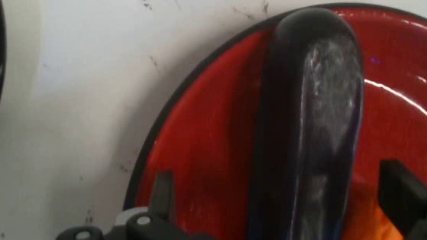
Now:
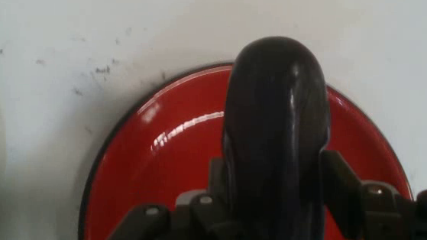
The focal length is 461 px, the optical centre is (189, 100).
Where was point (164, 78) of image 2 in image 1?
[266, 12]
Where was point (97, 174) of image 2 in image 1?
[167, 122]
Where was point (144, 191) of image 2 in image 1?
[220, 159]
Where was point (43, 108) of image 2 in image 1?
[97, 18]
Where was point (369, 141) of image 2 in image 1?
out of view
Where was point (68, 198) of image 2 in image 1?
[113, 148]
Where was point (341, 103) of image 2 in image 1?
out of view
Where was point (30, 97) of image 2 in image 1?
out of view
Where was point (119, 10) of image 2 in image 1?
out of view
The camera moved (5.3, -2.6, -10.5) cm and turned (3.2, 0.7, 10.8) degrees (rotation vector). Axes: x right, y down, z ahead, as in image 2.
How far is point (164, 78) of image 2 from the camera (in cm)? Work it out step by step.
Match in image 1: (266, 12)
Lens distortion: small
With the camera's turn undone = (266, 12) rotated by (-3.2, -0.7, -10.8) degrees = (244, 26)
Disparity in x = 244 - 164 = 80 px
Pixels from centre = 244 - 189 = 55 px
Depth = (focal length · move right - pixels from centre · move ahead) / disparity = (461 · 5.3 - 55 · (-10.5)) / 80 = (2443.3 - (-577.5)) / 80 = 3020.8 / 80 = 37.8 cm
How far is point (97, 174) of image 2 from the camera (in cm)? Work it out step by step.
Match in image 1: (167, 122)
Lens distortion: small
With the camera's turn undone = (167, 122) rotated by (-3.2, -0.7, -10.8) degrees = (168, 152)
Disparity in x = 168 - 97 = 71 px
Pixels from centre = 168 - 189 = -21 px
Depth = (focal length · move right - pixels from centre · move ahead) / disparity = (461 · 5.3 - (-21) · (-10.5)) / 71 = (2443.3 - 220.5) / 71 = 2222.8 / 71 = 31.3 cm
